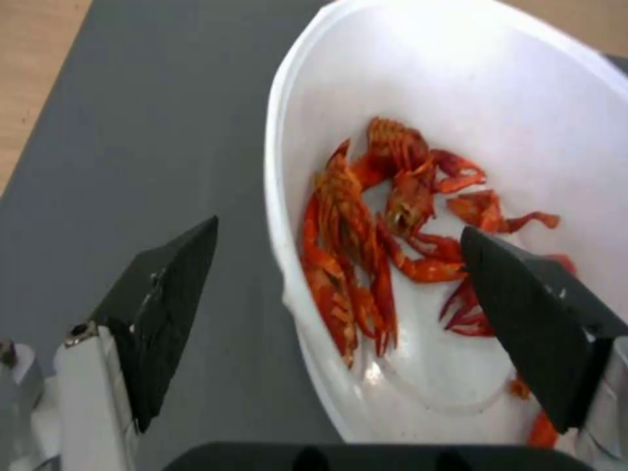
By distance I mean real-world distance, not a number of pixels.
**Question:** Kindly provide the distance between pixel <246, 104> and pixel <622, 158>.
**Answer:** ~10.1 inches

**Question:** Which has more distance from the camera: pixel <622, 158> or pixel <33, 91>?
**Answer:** pixel <33, 91>

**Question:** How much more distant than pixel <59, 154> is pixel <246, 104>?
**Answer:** ~2.0 inches

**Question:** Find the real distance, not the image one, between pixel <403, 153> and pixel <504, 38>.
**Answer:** ~3.3 inches

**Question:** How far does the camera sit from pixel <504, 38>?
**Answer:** ~7.9 inches

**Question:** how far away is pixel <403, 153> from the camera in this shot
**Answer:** ~8.3 inches

